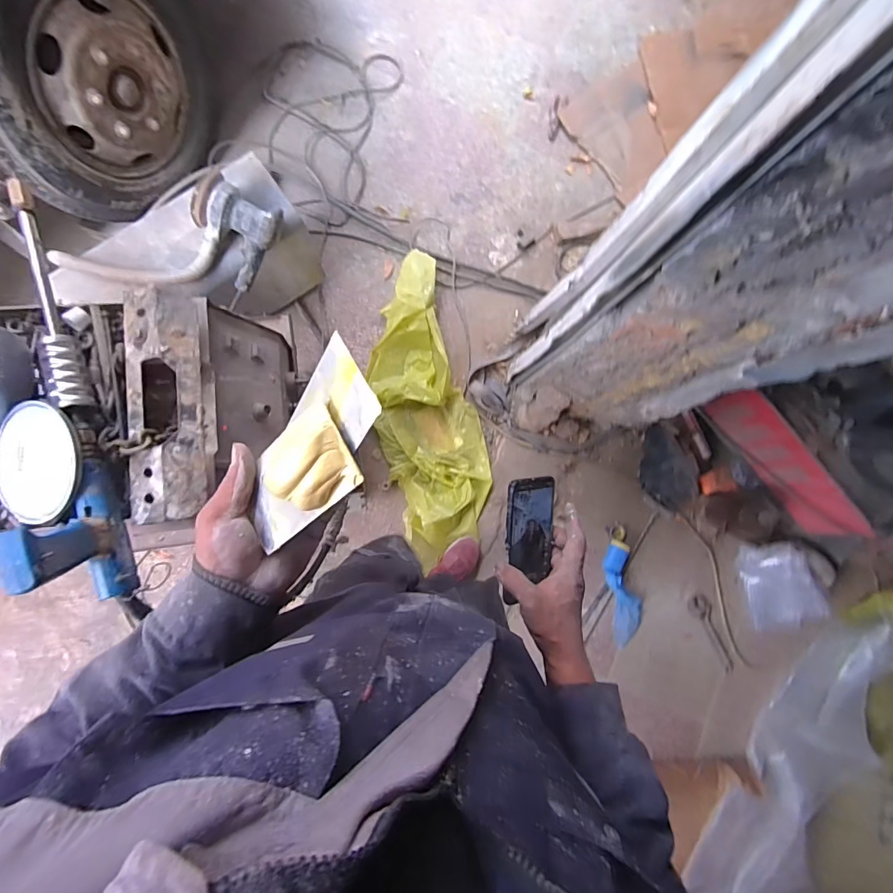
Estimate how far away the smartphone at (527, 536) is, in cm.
56.3
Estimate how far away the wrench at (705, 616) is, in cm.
155.7
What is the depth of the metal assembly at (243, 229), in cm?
110.3
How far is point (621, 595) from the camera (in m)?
1.494
